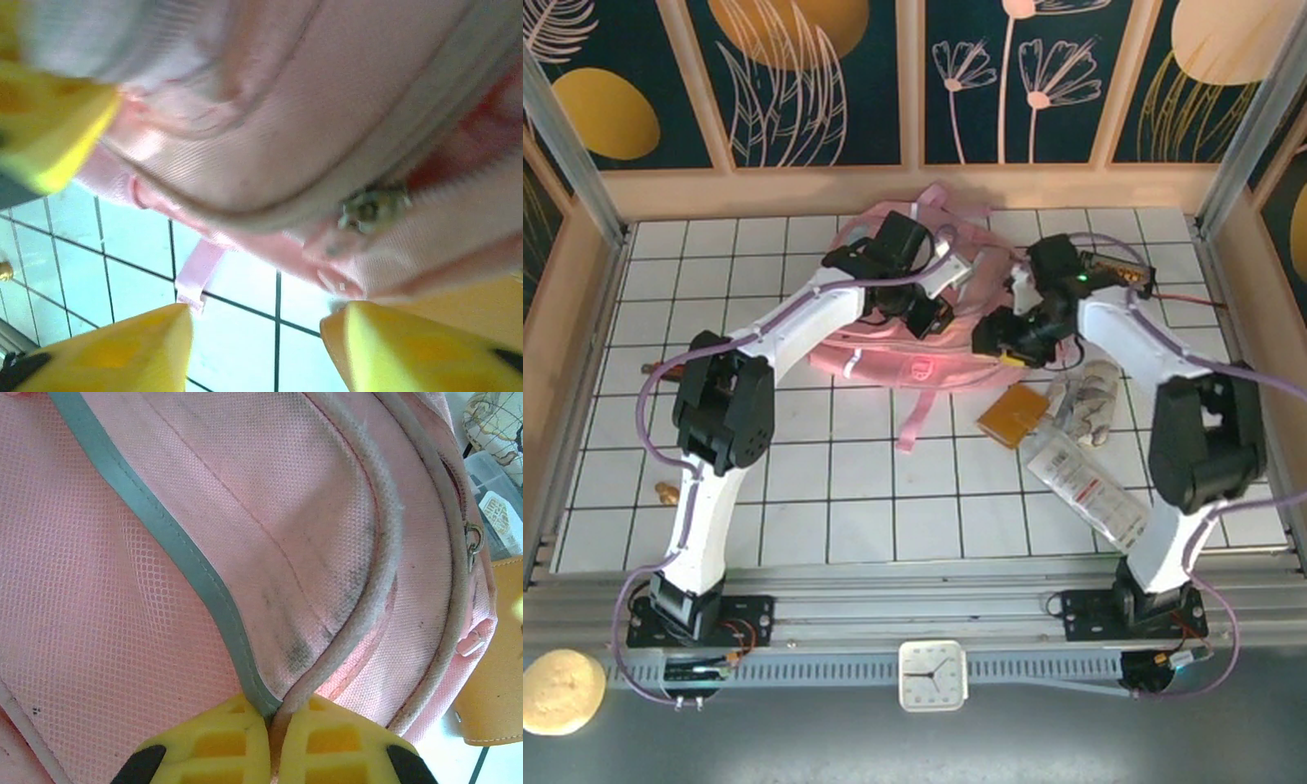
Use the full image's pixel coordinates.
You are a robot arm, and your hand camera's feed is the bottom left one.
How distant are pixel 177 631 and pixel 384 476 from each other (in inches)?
2.86

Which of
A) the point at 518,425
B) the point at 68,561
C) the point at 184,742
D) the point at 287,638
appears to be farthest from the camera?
the point at 518,425

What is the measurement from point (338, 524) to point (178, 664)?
0.199 ft

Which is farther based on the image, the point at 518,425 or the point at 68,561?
the point at 518,425

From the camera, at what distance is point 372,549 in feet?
0.291

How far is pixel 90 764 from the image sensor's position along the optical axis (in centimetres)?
10.0

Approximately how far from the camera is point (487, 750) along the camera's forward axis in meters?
0.208

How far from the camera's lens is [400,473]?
9.9cm

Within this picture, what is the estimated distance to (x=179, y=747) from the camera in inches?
2.49

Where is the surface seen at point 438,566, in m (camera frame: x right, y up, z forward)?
(0.056, 0.007, 0.104)

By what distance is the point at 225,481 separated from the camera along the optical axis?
10.1 centimetres

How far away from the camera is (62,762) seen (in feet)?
0.329

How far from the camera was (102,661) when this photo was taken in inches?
4.04

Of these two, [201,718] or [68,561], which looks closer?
[201,718]

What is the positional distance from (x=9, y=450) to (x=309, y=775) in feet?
0.442

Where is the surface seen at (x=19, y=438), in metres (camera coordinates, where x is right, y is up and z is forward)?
(-0.083, 0.051, 0.113)

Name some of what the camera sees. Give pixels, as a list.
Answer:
- pale reflective strip (175, 550)

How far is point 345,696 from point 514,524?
0.205 m
